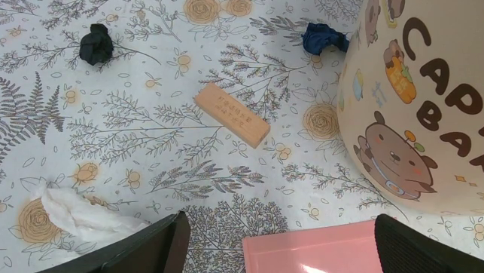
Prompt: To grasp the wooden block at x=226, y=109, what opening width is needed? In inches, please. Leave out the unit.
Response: 1

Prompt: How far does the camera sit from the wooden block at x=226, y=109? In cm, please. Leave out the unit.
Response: 31

